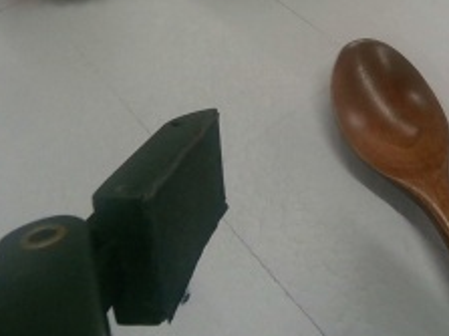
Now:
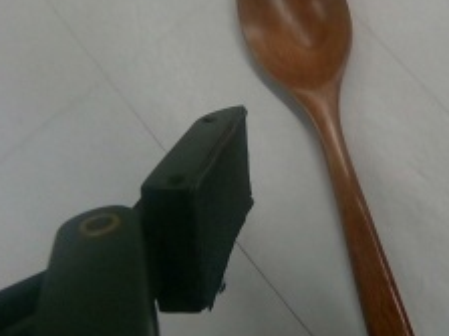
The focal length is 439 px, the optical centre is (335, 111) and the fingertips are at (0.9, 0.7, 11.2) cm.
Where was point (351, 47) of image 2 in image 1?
out of view
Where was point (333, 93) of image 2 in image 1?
[444, 180]
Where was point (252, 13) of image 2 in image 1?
[350, 107]
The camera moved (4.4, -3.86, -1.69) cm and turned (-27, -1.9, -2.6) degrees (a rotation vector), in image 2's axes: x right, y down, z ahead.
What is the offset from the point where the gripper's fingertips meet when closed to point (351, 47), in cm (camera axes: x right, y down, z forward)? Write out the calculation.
In image 1: out of view, so can't triangulate
Depth ≈ 17.7 cm
Right of the camera = (x - centre x) * depth / focal length = (351 - 335) * 17.7 / 439 = 0.6 cm
Down from the camera = (y - centre y) * depth / focal length = (47 - 111) * 17.7 / 439 = -2.6 cm
Offset = (right, down, depth) - fingertips = (0.6, -2.6, 17.7) - (0.9, 0.7, 11.2) = (-0.3, -3.3, 6.5) cm
Between the fingers? no
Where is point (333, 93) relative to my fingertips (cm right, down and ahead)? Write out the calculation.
In image 1: (444, 180)
Lens distortion: small
Corrected for the turn = (444, 180) rotated by (27, 1.9, 2.6) degrees = (466, -27)
Parallax in x = 466 - 333 = 133 px
Pixels from centre = 466 - 335 = 131 px
Depth = (focal length * move right - pixels from centre * move ahead) / parallax = (439 * 4.4 - 131 * (-1.69)) / 133 = (1931.6 - (-221.39)) / 133 = 2152.99 / 133 = 16.2 cm
Right of the camera = (x - centre x) * depth / focal length = (333 - 335) * 16.2 / 439 = -0.1 cm
Down from the camera = (y - centre y) * depth / focal length = (93 - 111) * 16.2 / 439 = -0.7 cm
Offset = (right, down, depth) - fingertips = (-0.1, -0.7, 16.2) - (0.9, 0.7, 11.2) = (-1.0, -1.4, 5.0) cm
Between the fingers? no
